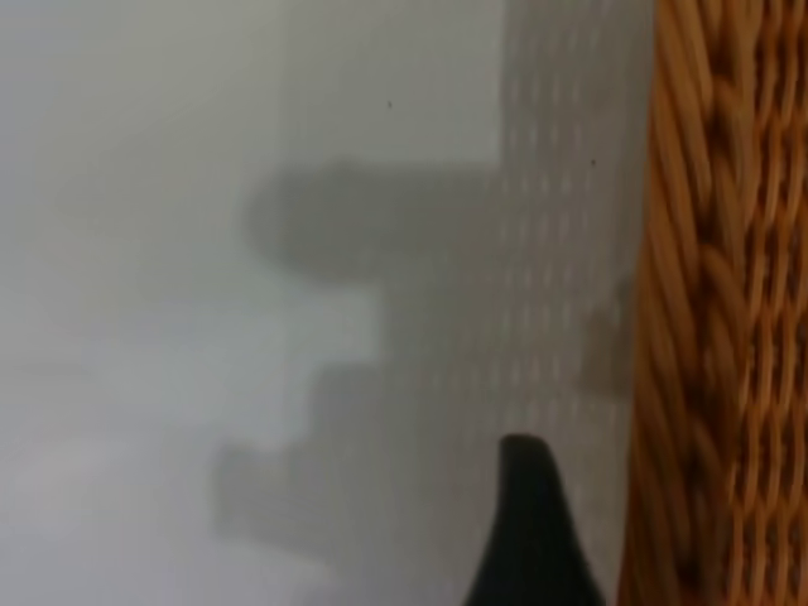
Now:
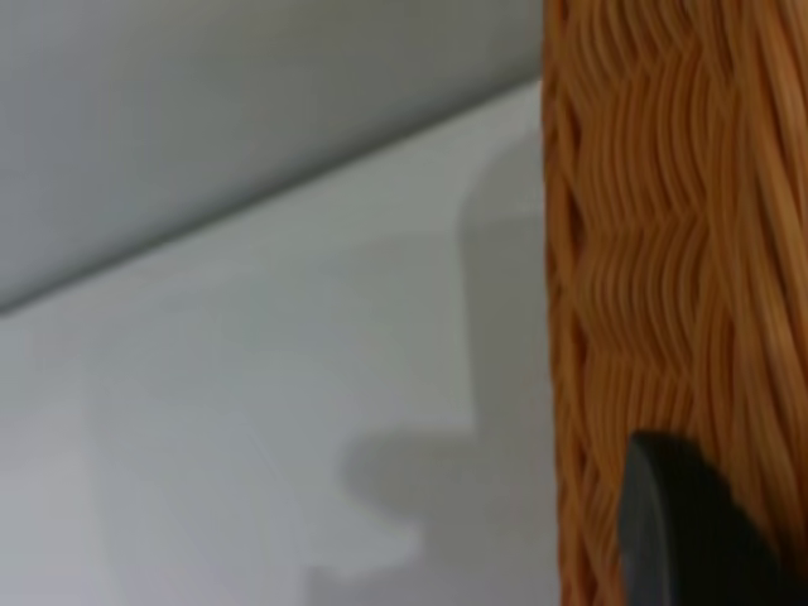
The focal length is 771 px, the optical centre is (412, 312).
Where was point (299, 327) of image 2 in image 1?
out of view
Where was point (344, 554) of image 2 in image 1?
[212, 190]
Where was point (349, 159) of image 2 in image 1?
out of view
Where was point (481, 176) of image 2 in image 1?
out of view
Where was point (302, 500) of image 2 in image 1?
[150, 105]
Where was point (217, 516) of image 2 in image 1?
[17, 118]
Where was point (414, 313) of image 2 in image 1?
out of view
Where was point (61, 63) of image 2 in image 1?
out of view
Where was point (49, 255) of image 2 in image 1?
out of view
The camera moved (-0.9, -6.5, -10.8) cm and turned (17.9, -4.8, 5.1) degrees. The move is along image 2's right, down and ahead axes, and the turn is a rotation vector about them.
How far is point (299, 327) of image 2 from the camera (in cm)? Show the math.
Match in image 1: out of view, so can't triangulate
Depth: about 37.4 cm
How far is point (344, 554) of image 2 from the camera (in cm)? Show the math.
Match in image 1: (212, 190)
Lens distortion: small
Without the rotation = (212, 190) rotated by (-17.9, 4.8, -5.1) degrees = (280, 448)
Disparity in y = 448 - 554 = -106 px
Pixels from centre = 448 - 312 = 136 px
Depth = (focal length * move down - pixels from centre * move ahead) / disparity = (771 * (-6.5) - 136 * (-10.8)) / (-106) = (-5011.5 - (-1468.8)) / (-106) = -3542.7 / (-106) = 33.4 cm
